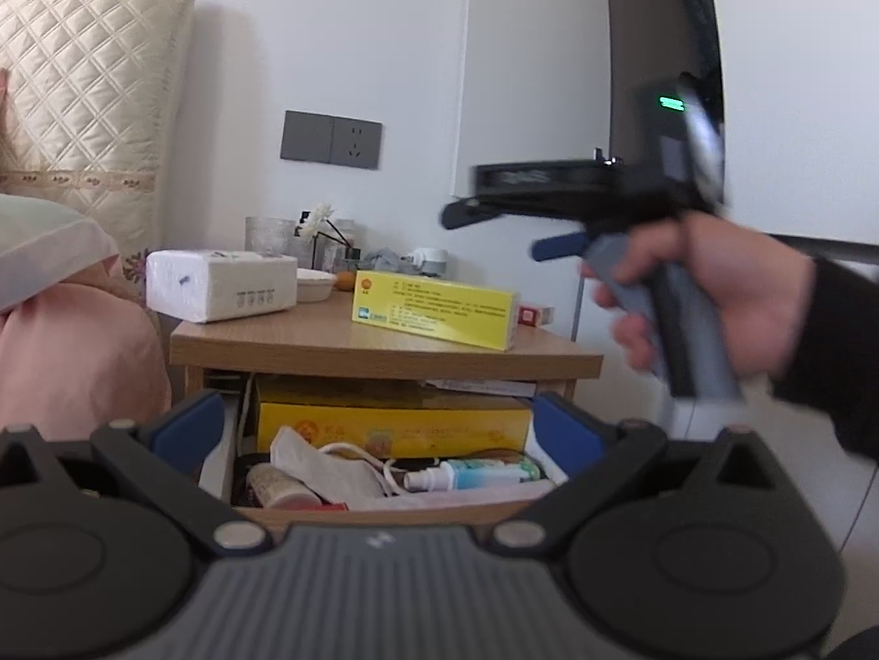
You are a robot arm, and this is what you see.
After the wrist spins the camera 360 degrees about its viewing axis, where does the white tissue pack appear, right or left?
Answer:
Left
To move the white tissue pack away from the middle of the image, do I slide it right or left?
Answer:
Left
